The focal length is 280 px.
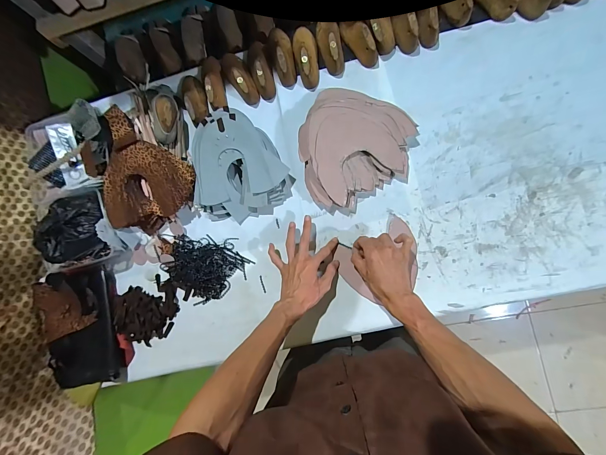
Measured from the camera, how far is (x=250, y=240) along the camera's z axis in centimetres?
63.6

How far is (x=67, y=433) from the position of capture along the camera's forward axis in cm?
68.3

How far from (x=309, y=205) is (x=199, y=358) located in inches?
16.49

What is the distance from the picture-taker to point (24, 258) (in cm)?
68.0

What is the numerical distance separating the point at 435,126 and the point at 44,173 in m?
0.89

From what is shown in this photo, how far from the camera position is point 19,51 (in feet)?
2.57

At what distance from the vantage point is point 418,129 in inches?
23.62

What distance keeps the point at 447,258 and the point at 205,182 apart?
0.53 meters

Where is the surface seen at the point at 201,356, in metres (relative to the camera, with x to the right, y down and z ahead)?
(-0.225, 0.287, 0.623)

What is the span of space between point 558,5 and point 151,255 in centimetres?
101.1

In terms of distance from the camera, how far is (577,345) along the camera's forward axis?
1.17 meters

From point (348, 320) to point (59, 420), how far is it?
0.74 m

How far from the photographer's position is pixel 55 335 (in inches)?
25.88

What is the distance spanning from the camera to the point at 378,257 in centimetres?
49.0

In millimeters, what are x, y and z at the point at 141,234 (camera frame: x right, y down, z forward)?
(-373, 16, 649)

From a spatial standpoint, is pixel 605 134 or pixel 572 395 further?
pixel 572 395

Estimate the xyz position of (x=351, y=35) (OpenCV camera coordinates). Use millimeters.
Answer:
(106, -417, 611)

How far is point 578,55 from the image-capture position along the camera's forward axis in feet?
1.87

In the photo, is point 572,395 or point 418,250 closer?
point 418,250

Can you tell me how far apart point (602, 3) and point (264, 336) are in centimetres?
92.5
